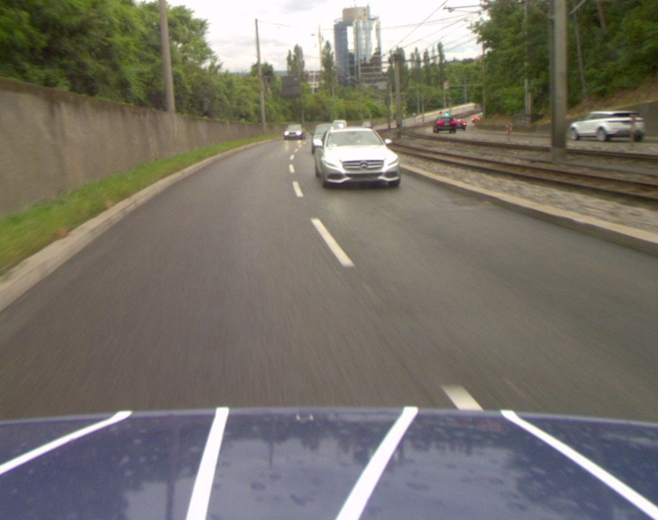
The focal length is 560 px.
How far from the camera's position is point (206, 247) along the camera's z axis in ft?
25.3

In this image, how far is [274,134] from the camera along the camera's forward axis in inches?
2092

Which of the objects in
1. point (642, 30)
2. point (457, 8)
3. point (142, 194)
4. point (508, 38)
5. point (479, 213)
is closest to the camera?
point (479, 213)

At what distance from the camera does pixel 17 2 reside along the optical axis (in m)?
11.1

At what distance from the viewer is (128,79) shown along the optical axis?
1980cm

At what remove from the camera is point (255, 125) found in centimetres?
4809

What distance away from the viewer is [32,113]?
29.2 feet

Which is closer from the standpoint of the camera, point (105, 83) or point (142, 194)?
point (142, 194)

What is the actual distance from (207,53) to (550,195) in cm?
2627

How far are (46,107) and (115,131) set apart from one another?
444cm

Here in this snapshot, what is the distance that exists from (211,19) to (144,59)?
54.1 ft

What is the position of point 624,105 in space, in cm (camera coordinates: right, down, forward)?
(1752, -968, 3677)

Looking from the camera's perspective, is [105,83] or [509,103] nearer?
[105,83]

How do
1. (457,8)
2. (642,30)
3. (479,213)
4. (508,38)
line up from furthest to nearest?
1. (508,38)
2. (642,30)
3. (457,8)
4. (479,213)

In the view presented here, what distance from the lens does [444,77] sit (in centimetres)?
7633

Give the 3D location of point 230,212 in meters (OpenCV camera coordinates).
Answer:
(-1.93, -0.87, 10.50)

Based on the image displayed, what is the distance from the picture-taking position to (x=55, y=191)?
9727 mm

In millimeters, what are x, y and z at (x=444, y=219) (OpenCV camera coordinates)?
(1780, -706, 9747)

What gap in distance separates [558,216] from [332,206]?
12.8 feet

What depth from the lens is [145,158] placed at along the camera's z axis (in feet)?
56.0

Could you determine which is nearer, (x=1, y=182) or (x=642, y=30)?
(x=1, y=182)

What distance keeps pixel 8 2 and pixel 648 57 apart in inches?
1534

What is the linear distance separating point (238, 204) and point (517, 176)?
7.68 metres
